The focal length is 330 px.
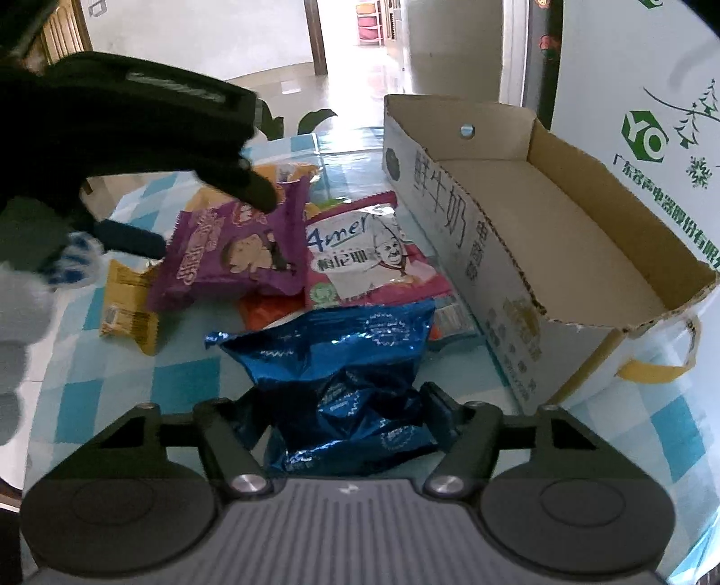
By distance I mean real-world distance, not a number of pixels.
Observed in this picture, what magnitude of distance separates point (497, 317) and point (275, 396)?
0.127 metres

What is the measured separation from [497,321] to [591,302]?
104 millimetres

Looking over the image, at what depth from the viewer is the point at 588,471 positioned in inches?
1.99

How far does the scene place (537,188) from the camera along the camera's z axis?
300mm

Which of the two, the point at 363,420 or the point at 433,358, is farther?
the point at 433,358

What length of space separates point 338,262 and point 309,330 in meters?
0.065

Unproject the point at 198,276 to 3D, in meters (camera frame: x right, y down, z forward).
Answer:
(-0.092, -0.020, 0.187)

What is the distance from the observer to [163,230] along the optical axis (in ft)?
1.022

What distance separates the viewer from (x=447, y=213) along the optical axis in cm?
20.8

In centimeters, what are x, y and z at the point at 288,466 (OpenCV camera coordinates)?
(-2.3, 5.7, 11.2)

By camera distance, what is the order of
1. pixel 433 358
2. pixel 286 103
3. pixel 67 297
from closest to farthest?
pixel 433 358 < pixel 67 297 < pixel 286 103

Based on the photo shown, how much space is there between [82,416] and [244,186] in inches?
8.43

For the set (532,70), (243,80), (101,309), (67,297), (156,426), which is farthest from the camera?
(243,80)

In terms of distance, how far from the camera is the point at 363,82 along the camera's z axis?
1784 mm

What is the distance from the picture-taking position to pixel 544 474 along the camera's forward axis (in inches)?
2.10

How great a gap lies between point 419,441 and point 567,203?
30.3cm

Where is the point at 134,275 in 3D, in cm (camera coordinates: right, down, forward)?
(-16.5, -2.6, 21.6)

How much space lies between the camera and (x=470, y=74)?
433 millimetres

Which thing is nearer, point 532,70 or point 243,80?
point 532,70

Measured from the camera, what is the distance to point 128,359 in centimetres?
21.3

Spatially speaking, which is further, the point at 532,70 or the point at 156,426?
the point at 532,70

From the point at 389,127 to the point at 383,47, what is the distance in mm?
3643

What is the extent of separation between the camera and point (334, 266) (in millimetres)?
172
